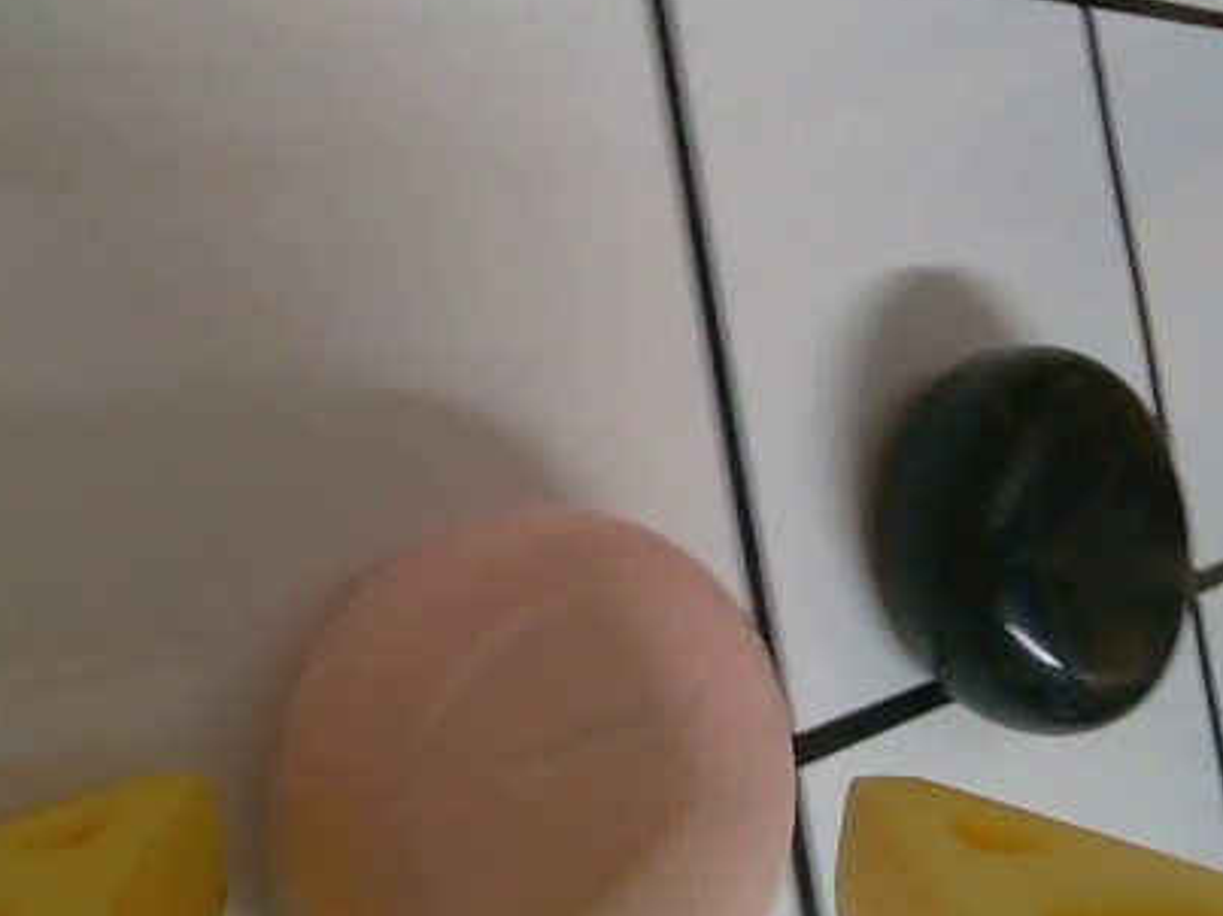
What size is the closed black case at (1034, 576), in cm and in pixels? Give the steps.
Real size ≈ 4.8 cm
Opposite edges: (1034, 347), (1034, 732)
Apparent size = 732 − 347 = 385 px
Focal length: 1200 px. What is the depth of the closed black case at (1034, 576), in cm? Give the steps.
Depth = focal length × real size ÷ apparent size = 1200 × 4.8 ÷ 385 = 15.0 cm
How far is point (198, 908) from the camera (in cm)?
8.9
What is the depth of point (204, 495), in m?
0.10
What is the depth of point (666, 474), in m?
0.13
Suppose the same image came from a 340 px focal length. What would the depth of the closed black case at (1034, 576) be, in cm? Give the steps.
Depth = focal length × real size ÷ apparent size = 340 × 4.8 ÷ 385 = 4.2 cm
